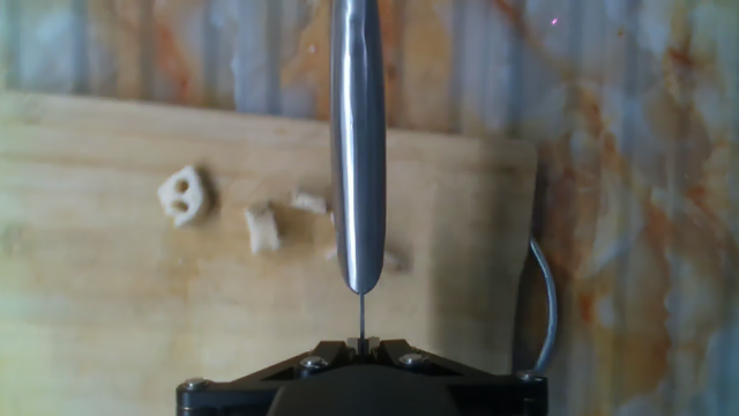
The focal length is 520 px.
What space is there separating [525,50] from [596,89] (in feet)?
0.183

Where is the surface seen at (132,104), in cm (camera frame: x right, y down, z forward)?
(-14.5, -6.0, 31.6)

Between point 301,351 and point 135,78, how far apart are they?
0.203 meters

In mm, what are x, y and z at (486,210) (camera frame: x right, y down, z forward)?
(74, 5, 339)

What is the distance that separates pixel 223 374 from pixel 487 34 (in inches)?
10.99

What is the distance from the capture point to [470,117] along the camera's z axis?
350 mm

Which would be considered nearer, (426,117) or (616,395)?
(426,117)

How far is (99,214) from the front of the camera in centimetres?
31.9

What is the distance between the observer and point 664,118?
362mm

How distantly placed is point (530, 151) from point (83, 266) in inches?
11.36

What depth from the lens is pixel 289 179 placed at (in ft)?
1.072

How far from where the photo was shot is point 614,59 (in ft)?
1.168

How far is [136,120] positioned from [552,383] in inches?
12.78

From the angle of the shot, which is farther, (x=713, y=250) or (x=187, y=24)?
(x=713, y=250)

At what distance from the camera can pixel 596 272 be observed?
1.195 ft

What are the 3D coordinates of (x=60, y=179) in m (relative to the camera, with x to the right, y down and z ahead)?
(-0.188, -0.014, 0.316)

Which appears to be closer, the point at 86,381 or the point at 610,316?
the point at 86,381

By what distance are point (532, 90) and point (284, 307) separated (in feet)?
0.716

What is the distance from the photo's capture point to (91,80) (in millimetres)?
329

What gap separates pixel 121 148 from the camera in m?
0.317

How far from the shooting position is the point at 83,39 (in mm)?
327
